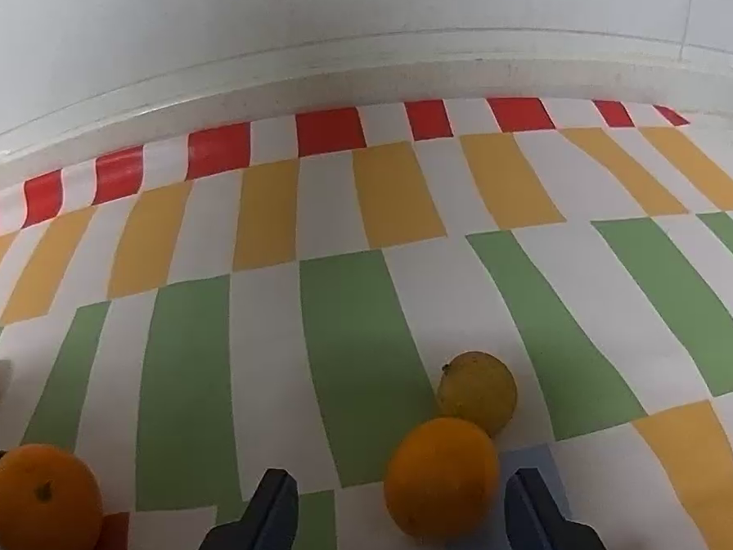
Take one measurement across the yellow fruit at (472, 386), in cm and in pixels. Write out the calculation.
Physical size ≈ 2.4 cm
Endpoints: (443, 374), (515, 406)
Apparent size = √((515 − 443)² + (406 − 374)²) = 79 px
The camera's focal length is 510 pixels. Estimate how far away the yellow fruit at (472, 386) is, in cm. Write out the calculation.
Distance from the camera = focal length × physical size / apparent size = 510 × 2.4 / 79 = 15.5 cm
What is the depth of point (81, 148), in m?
0.282
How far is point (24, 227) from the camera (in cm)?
27.8
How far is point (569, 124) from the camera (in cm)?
31.8
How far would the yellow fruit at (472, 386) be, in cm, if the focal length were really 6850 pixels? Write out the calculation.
Distance from the camera = focal length × physical size / apparent size = 6850 × 2.4 / 79 = 208.1 cm
